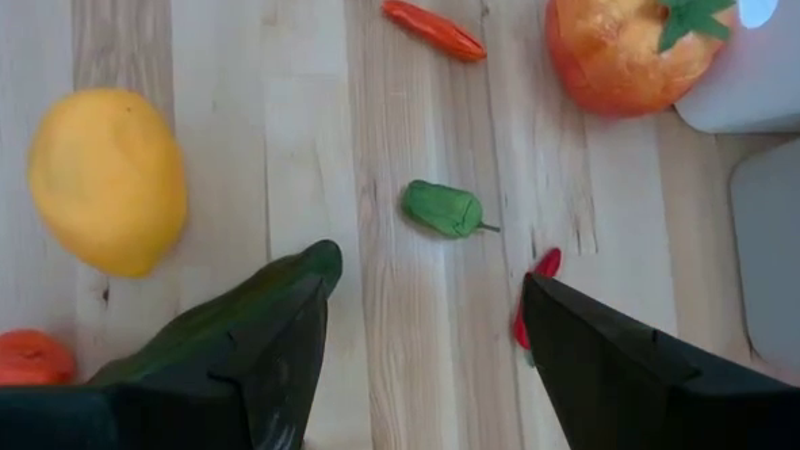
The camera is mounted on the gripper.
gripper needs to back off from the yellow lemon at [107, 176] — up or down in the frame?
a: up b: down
b
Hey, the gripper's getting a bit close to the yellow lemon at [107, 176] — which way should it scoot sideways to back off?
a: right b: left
a
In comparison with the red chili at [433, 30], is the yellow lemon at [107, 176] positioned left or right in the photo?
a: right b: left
b
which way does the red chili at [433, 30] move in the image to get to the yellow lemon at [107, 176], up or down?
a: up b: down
b
